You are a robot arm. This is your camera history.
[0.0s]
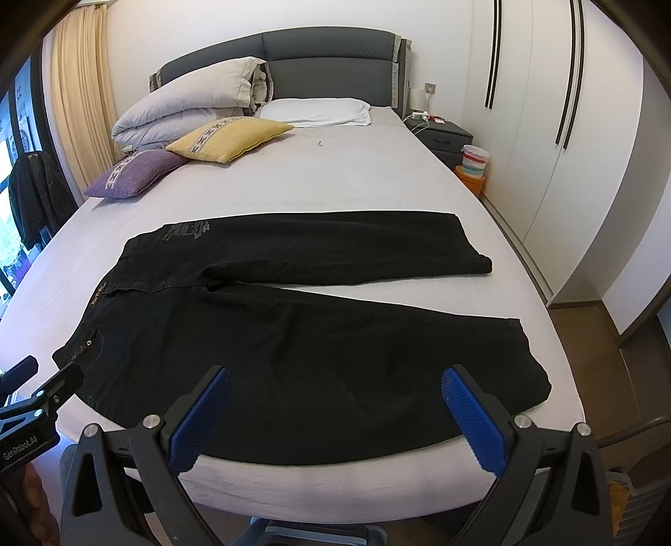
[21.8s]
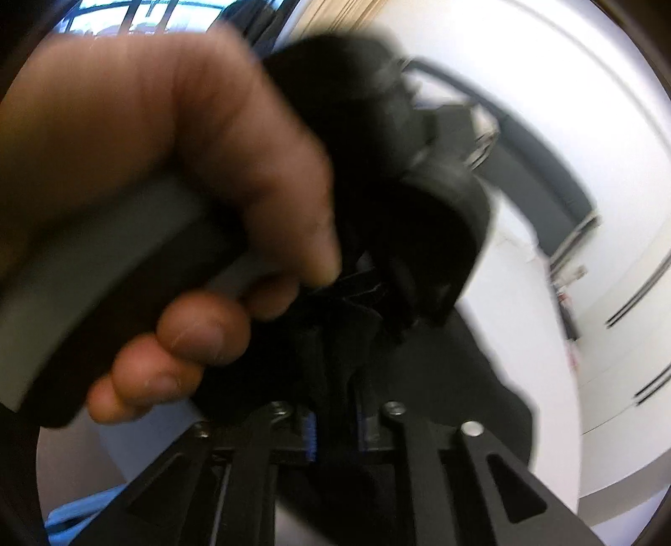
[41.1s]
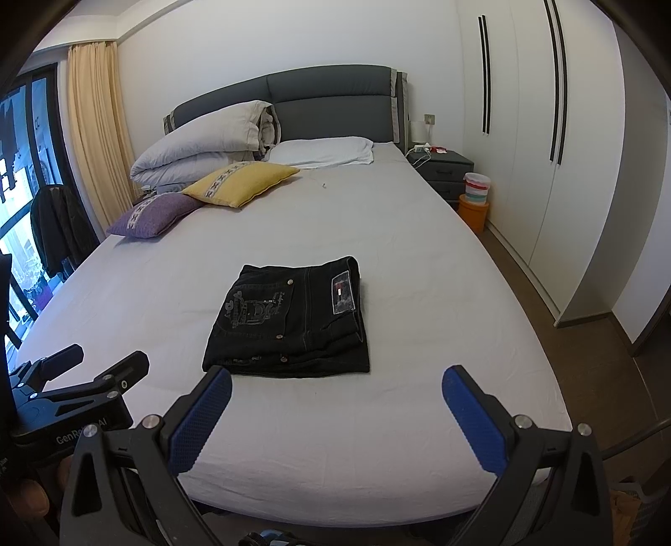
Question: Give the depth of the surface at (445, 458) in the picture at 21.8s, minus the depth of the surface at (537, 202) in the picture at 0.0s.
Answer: -1.100 m

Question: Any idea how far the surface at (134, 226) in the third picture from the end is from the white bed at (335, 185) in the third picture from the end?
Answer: 0.584 m

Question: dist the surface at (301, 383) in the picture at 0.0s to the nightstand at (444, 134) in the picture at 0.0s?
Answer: 2.042 m

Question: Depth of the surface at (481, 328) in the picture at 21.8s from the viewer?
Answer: 0.360 m

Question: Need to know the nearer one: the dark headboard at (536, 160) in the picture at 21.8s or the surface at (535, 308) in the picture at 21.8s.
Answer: the surface at (535, 308) in the picture at 21.8s

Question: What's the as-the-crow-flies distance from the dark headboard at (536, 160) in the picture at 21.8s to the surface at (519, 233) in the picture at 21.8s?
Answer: 0.671 m

